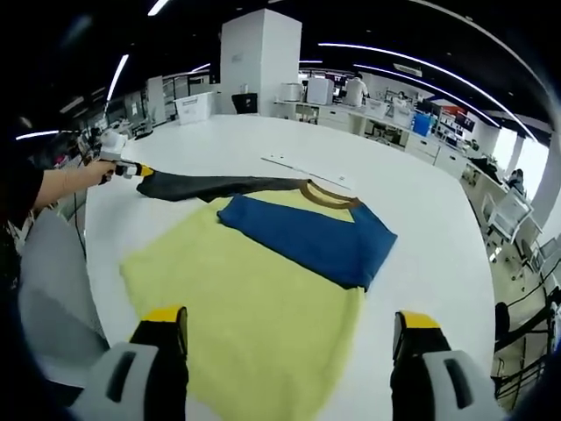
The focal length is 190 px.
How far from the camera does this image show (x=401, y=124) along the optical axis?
1662mm

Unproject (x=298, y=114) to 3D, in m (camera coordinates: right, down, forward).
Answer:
(0.193, -2.103, 3.061)

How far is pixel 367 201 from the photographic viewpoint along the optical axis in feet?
1.293

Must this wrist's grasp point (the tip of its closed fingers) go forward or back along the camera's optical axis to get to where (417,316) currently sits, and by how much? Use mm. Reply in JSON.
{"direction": "back", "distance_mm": 46}

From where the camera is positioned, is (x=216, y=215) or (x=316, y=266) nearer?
(x=316, y=266)

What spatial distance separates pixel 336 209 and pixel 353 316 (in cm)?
21.6

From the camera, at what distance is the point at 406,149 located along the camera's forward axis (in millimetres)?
1670

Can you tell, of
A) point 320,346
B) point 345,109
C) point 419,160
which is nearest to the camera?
point 320,346

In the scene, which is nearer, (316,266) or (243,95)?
(316,266)

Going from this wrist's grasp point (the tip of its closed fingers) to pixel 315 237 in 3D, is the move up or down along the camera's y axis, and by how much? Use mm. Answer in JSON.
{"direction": "up", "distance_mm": 36}

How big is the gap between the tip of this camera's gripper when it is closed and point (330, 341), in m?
0.101

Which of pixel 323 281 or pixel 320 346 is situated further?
pixel 323 281

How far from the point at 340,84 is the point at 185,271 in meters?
5.311

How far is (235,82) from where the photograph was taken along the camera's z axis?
224.8 cm

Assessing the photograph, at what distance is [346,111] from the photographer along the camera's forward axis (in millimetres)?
1854

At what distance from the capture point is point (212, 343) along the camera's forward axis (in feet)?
0.555

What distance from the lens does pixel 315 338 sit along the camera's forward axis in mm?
182

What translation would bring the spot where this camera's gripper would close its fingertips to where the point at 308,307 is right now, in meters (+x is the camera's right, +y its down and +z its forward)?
(0.013, 0.047, 0.085)

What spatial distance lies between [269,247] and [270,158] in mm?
358

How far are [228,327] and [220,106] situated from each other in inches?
138.08

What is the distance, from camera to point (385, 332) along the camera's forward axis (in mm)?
183

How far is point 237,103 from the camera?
2117mm

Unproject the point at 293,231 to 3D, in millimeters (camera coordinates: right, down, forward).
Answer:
(8, 11, 305)

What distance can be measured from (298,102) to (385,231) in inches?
98.34

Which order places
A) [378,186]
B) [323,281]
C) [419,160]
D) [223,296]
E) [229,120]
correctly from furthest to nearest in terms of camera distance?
[229,120] → [419,160] → [378,186] → [323,281] → [223,296]

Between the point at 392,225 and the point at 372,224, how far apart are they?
5.3 centimetres

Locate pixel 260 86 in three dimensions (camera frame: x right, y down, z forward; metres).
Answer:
(-0.404, -2.036, 2.133)
